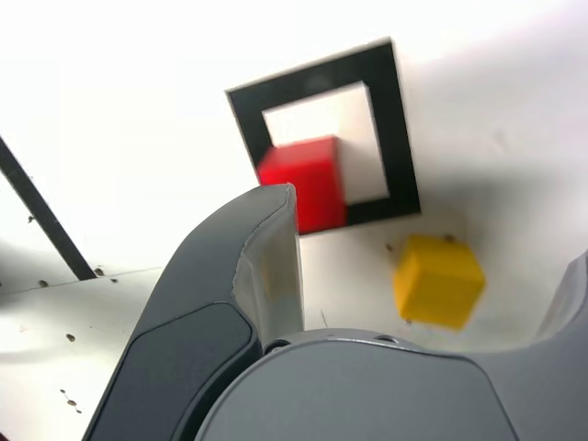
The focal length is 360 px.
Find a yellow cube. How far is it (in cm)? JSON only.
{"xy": [439, 280], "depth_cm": 20.4}
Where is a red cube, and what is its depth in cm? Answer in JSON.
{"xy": [307, 164], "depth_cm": 18.3}
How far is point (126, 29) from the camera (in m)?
0.204
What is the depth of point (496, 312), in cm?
25.8
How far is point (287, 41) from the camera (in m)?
0.194
